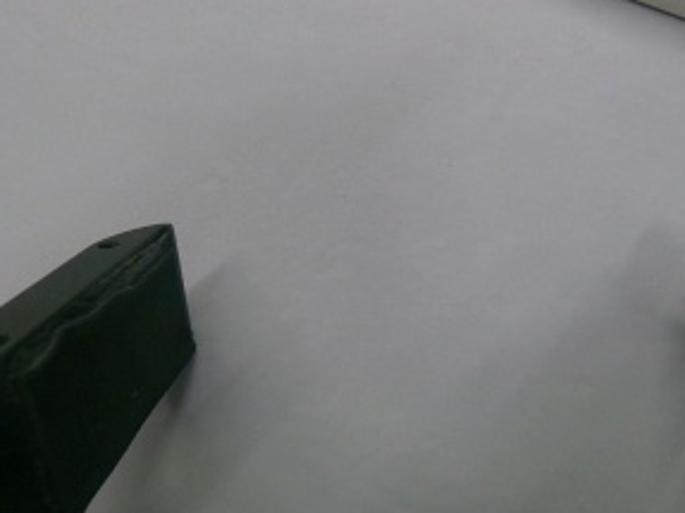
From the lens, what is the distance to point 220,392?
9.5 cm

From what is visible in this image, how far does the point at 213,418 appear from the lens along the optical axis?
9.3 cm

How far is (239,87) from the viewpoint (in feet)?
0.396

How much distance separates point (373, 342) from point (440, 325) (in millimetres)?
13

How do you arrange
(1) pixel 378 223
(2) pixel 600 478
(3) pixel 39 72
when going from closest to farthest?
(2) pixel 600 478 → (1) pixel 378 223 → (3) pixel 39 72

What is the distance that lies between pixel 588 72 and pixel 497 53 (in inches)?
0.84

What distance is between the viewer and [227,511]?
87 millimetres

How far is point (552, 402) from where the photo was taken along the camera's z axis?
0.284ft

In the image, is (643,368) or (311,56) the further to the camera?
(311,56)

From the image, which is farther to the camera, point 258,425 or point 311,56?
point 311,56

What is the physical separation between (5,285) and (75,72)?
5.2 centimetres

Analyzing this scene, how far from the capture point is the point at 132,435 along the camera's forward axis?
0.075 m

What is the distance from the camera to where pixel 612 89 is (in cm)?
11.0

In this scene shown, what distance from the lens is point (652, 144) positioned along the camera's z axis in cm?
10.4

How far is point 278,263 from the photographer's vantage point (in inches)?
4.05

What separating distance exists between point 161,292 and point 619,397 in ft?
0.255

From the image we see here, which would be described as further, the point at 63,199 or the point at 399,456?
the point at 63,199

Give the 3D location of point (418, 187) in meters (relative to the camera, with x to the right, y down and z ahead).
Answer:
(0.016, -0.014, 0.106)

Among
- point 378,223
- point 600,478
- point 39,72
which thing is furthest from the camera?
point 39,72

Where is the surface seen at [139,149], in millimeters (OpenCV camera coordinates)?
(-43, -23, 117)

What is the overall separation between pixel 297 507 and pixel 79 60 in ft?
0.362

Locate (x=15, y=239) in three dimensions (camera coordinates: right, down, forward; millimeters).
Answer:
(-64, -3, 111)

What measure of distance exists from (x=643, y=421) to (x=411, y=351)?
1.65 inches
